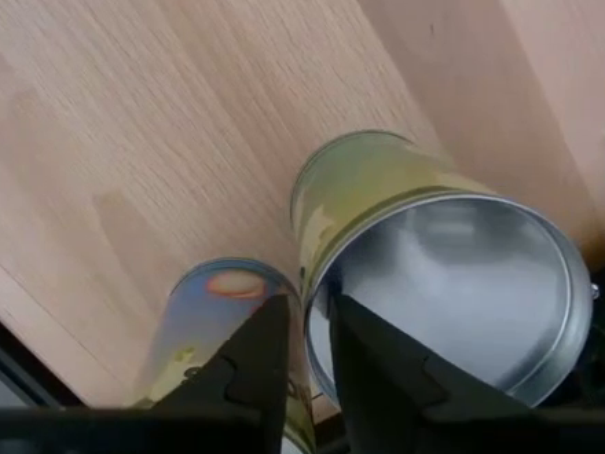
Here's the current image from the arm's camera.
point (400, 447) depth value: 64 millimeters
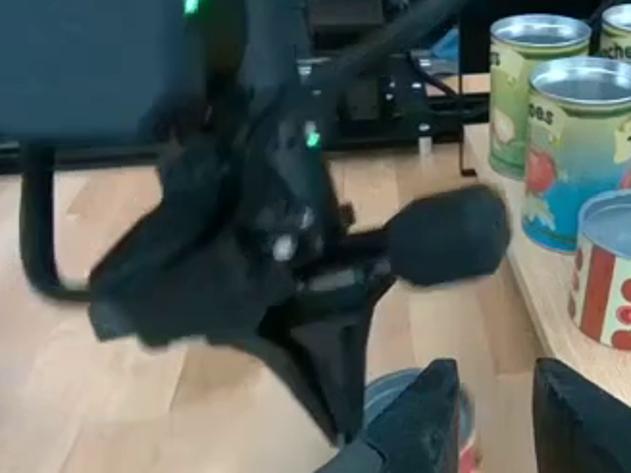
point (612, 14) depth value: 418 millimeters
